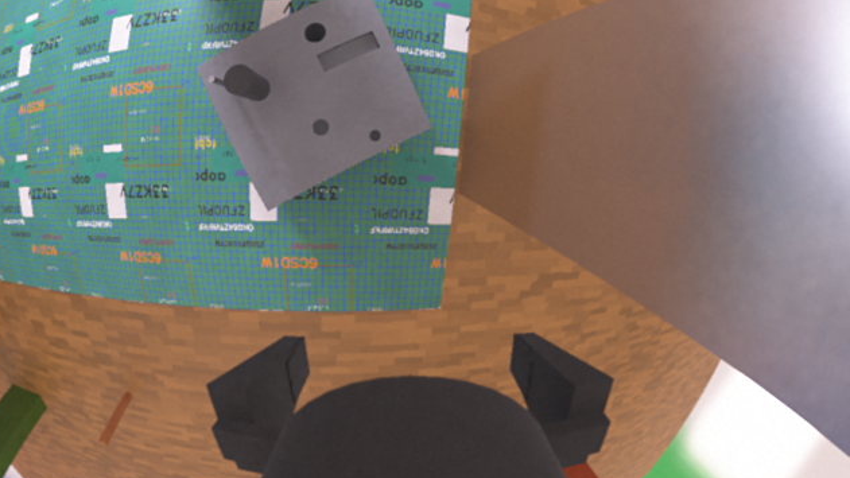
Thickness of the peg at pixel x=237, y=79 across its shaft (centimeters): 2.1
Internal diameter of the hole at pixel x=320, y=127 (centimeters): 1.4
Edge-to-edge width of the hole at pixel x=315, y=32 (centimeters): 1.8
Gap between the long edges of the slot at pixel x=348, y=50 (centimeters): 1.7
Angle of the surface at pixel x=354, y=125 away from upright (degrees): 90
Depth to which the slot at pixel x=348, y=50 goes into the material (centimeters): 0.9
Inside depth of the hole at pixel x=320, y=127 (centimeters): 0.9
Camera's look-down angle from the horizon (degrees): 66
